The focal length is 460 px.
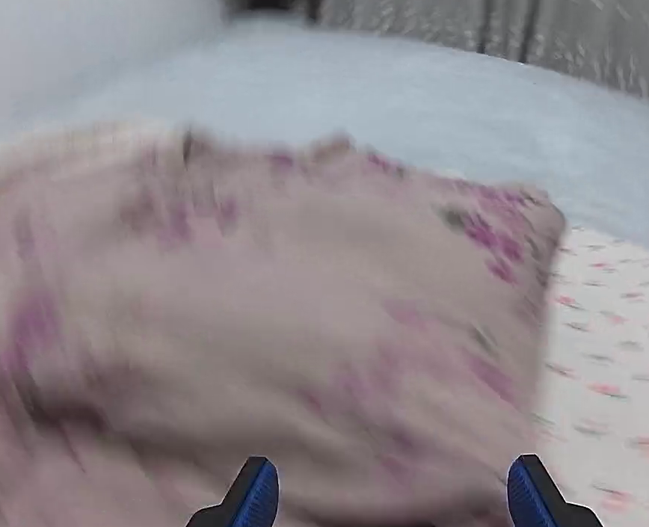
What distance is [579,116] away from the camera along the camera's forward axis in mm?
726

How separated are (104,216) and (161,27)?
197.4 centimetres

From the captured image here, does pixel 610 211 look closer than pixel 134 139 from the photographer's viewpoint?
Yes

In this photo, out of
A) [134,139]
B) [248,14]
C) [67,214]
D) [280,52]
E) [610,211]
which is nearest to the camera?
[67,214]

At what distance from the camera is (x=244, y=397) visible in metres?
0.174

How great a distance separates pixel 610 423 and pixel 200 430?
211 mm

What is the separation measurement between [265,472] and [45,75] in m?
1.877

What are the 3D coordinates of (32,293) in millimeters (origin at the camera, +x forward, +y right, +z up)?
(234, -172, -10)

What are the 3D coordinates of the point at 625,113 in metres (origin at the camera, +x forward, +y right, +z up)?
(0.830, 0.634, 0.361)

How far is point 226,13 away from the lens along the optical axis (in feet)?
7.175

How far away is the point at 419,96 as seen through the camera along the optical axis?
2.347ft

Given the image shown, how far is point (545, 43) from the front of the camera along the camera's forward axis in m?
1.797

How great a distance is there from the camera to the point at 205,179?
0.371 meters

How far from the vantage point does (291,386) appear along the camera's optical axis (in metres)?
0.175

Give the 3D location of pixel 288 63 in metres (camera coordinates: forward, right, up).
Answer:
(0.917, -0.087, 0.422)

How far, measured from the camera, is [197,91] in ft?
2.491

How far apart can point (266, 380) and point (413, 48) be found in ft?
3.897

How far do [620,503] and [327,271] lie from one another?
0.614ft

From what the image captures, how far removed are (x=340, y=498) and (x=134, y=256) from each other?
0.598 ft

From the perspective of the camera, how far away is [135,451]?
174mm

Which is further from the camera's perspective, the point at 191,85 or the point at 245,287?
the point at 191,85

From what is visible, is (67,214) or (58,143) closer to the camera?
(67,214)

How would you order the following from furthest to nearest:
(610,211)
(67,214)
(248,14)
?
(248,14)
(610,211)
(67,214)
